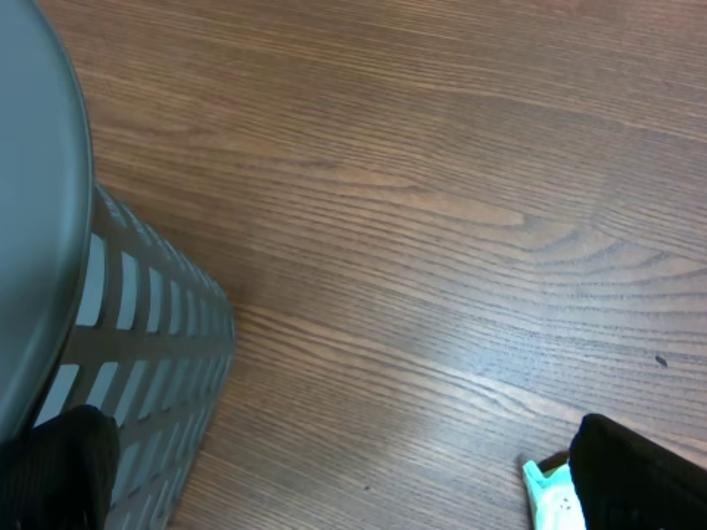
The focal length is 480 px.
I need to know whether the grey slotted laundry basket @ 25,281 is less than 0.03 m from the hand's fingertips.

no

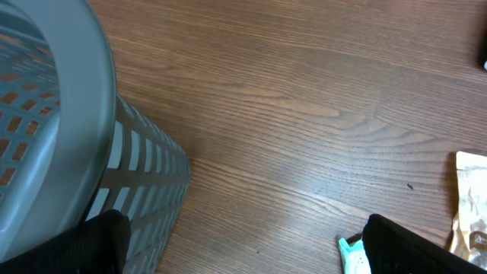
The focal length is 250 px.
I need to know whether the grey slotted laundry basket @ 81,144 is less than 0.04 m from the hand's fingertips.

no

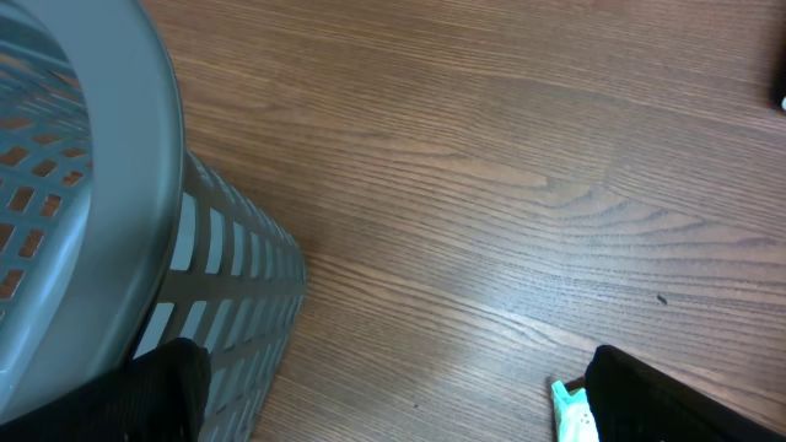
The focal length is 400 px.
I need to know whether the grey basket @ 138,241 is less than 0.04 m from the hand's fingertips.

no

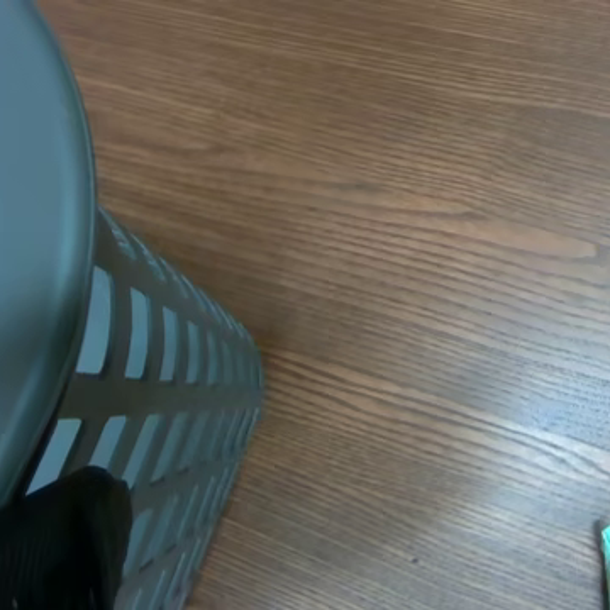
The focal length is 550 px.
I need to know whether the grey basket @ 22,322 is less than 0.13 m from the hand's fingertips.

yes

